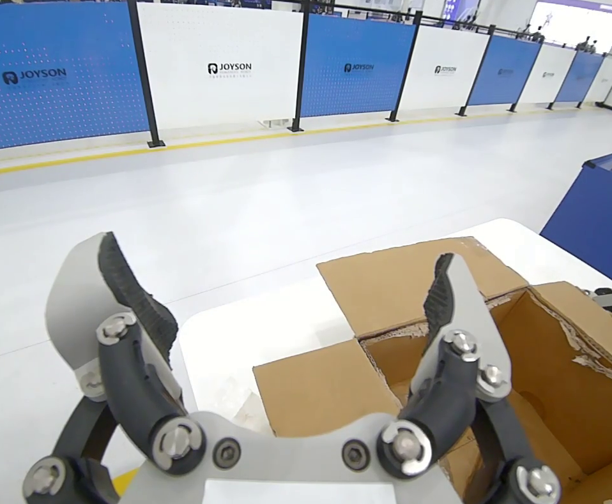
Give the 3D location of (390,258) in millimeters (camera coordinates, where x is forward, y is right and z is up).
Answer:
(457, 124, -9)

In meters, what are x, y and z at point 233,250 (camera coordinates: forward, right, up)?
(1.642, -0.392, 0.008)

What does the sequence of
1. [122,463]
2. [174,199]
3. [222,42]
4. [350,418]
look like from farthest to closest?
[222,42]
[174,199]
[122,463]
[350,418]

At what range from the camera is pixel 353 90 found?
10.522 feet

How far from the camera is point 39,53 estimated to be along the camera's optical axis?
178.9 centimetres

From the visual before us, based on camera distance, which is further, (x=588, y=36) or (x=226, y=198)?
(x=588, y=36)

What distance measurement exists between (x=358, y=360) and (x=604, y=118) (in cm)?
747.0

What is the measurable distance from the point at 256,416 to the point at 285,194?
72.51 inches

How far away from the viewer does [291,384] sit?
30.3 cm

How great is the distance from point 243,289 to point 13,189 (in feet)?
5.961

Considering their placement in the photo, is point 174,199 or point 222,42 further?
point 222,42

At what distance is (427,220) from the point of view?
2.093 metres

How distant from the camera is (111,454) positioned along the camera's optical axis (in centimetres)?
88.4

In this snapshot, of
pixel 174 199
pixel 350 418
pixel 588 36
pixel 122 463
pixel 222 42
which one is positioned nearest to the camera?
pixel 350 418

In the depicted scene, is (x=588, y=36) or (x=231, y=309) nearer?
(x=231, y=309)

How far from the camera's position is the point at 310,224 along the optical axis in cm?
190.6

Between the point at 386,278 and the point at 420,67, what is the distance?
12.748 feet

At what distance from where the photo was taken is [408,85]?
137.71 inches

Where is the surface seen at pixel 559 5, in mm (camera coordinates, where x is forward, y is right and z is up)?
(5436, 4890, 4727)

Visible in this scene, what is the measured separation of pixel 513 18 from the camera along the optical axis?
617.3 cm

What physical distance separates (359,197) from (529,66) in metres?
4.155

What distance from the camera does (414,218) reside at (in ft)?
6.886

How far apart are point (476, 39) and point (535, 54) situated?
1382 mm
